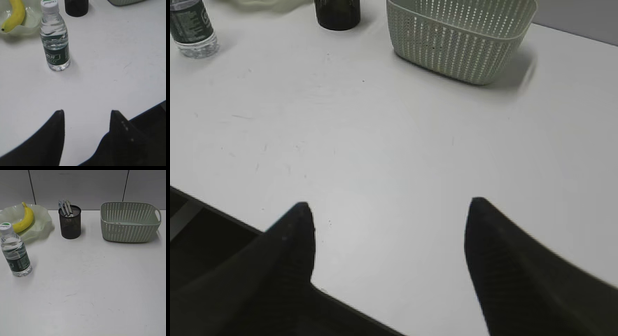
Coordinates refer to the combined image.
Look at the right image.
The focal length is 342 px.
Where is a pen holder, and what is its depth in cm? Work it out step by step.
Pixel: (336, 12)
Endpoints: (316, 15), (360, 15)
Size in the image = 360 - 316 = 44 px
Physical size: about 7.6 cm
Depth = focal length * physical size / size in the image = 342 * 7.6 / 44 = 59.1 cm
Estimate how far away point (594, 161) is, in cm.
43.8
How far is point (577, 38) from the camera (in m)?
0.617
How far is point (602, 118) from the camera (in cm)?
48.8
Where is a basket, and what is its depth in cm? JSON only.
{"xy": [460, 36], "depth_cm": 45.7}
